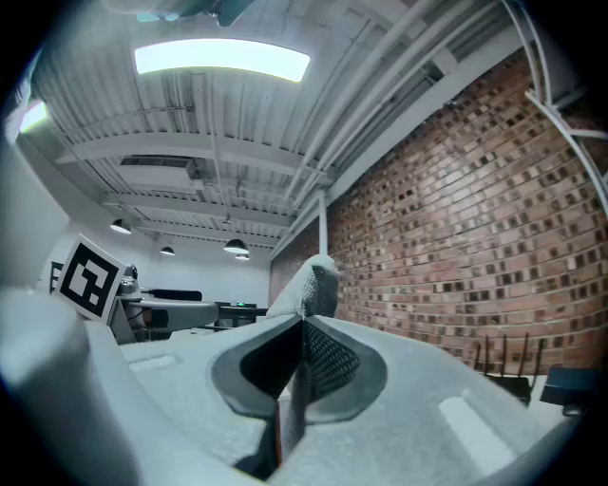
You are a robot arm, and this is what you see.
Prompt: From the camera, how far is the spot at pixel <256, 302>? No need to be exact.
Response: 604 centimeters

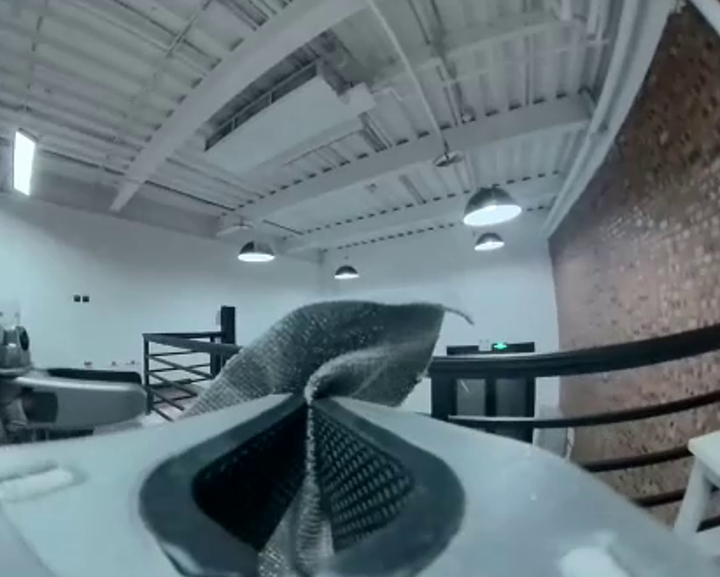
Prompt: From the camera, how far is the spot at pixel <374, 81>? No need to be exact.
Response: 163 centimeters

